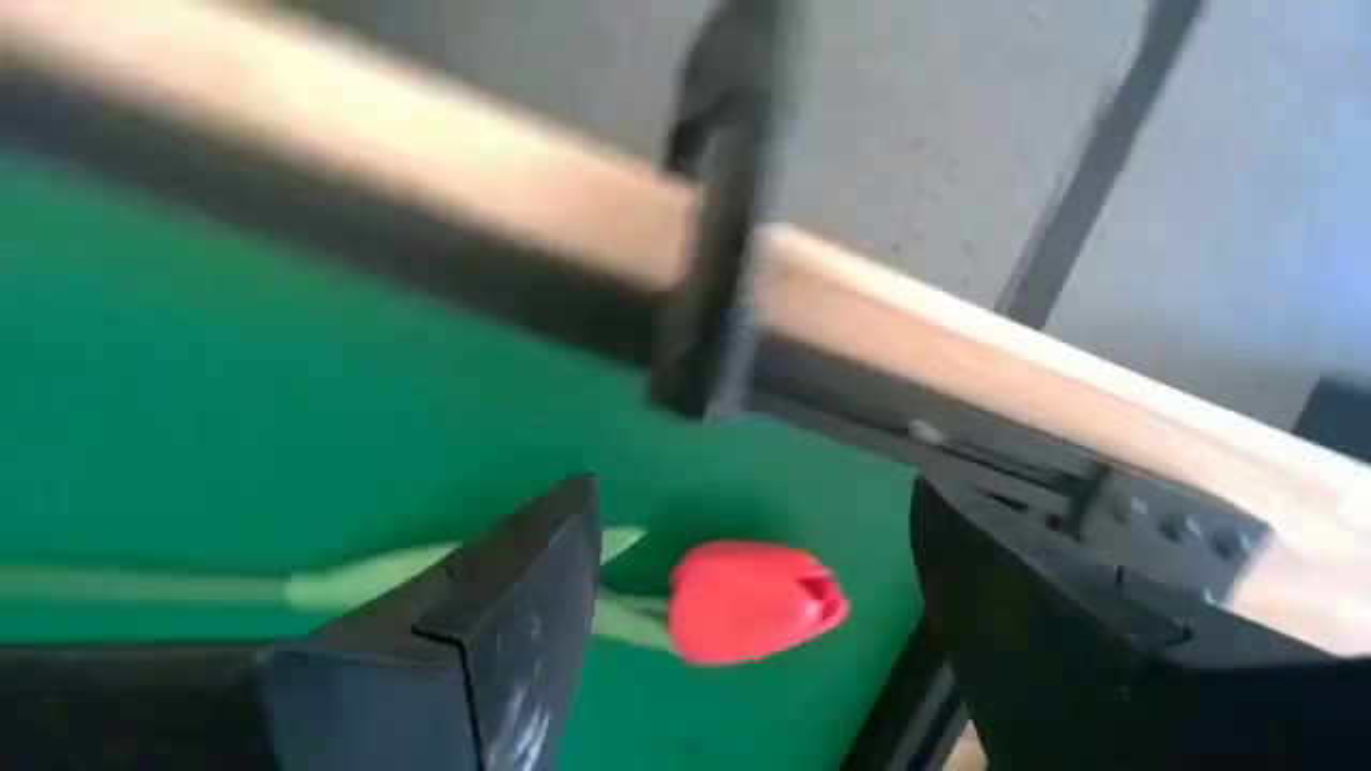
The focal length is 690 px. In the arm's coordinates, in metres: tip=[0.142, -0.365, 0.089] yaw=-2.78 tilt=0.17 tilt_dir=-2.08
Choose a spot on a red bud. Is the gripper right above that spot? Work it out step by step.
Red bud: at (748, 605)
Where the gripper would land: (710, 408)
Offset right in the image ≈ 0.011 m
Offset up in the image ≈ -0.056 m
Image right, in the arm's axes = (cos(yaw), sin(yaw)) = (cos(-2.78), sin(-2.78)) = (-0.935, -0.354)
Image up, in the arm's axes = (-sin(yaw), cos(yaw)) = (0.354, -0.935)
Move = offset right × image right + offset up × image up = 0.011 × (-0.935, -0.354) + (-0.056) × (0.354, -0.935) = (-0.030, 0.048) m
Goal = tip + move = (0.142, -0.365) + (-0.030, 0.048) = (0.112, -0.317) m
Distance to move = √((-0.030)² + 0.048²) = 0.057 m
Lined up (within 0.02 m)? 0.057 ≥ 0.02, so no
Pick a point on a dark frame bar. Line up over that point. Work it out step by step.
Dark frame bar: at (718, 215)
Where the gripper would land: (710, 408)
Offset right in the image ≈ 0.000 m
Offset up in the image ≈ 0.044 m
Image right, in the arm's axes = (cos(yaw), sin(yaw)) = (cos(-2.78), sin(-2.78)) = (-0.935, -0.354)
Image up, in the arm's axes = (-sin(yaw), cos(yaw)) = (0.354, -0.935)
Move = offset right × image right + offset up × image up = 0.000 × (-0.935, -0.354) + 0.044 × (0.354, -0.935) = (0.016, -0.041) m
Goal = tip + move = (0.142, -0.365) + (0.016, -0.041) = (0.158, -0.406) m
Distance to move = √(0.016² + (-0.041)²) = 0.044 m
Lined up before moving (within 0.02 m)? 0.044 ≥ 0.02, so no
